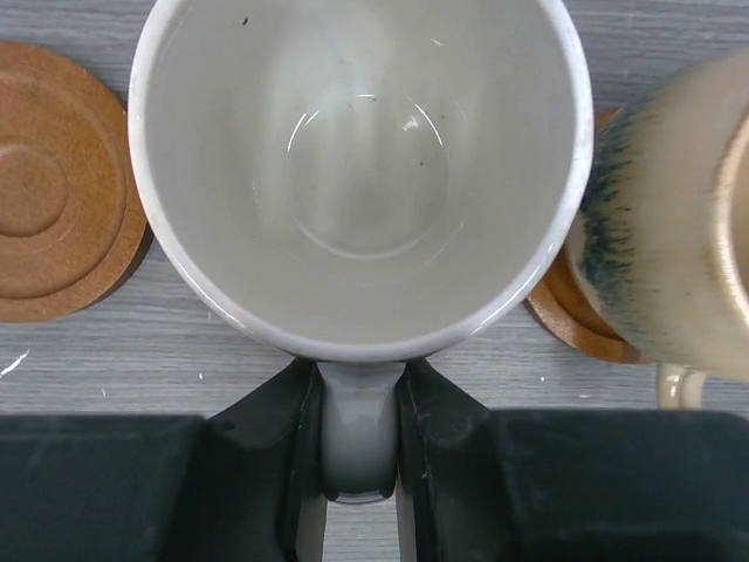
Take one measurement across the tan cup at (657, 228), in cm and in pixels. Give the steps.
Actual size ≈ 8.1 cm
Edge pixels: (657, 90), (657, 360)
Size in pixels = 360 - 90 = 270 px
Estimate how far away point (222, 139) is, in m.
0.109
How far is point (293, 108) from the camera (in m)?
0.132
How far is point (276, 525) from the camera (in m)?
0.066
